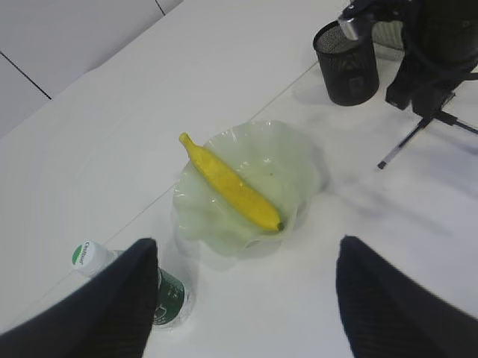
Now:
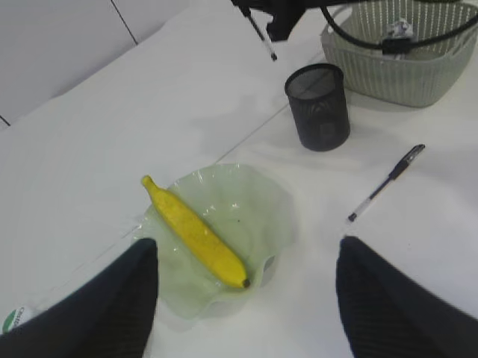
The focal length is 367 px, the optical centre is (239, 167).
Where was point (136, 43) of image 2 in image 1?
[164, 14]
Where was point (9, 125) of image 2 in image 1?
[50, 99]
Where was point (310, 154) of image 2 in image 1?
[339, 109]
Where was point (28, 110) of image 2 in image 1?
[68, 83]
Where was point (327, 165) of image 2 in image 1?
[356, 118]
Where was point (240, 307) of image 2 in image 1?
[275, 249]
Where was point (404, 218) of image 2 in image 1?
[432, 164]
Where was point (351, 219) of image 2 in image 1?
[380, 167]
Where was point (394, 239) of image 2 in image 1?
[422, 184]
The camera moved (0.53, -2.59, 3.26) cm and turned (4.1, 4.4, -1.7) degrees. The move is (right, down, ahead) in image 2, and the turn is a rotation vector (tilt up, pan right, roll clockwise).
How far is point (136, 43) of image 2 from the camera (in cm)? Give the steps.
Match in image 1: (164, 14)
Lens distortion: small
With the camera's turn undone = (164, 14) rotated by (-4.1, -4.4, 1.7) degrees = (141, 39)
Disparity in x = 141 - 136 = 5 px, too small to triangulate
Estimated depth ~ 106.9 cm
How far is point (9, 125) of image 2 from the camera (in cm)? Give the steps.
Match in image 1: (50, 99)
Lens distortion: small
With the camera's turn undone = (50, 99) rotated by (-4.1, -4.4, 1.7) degrees = (17, 117)
Disparity in x = 17 - 9 = 8 px, too small to triangulate
Estimated depth ~ 97.1 cm
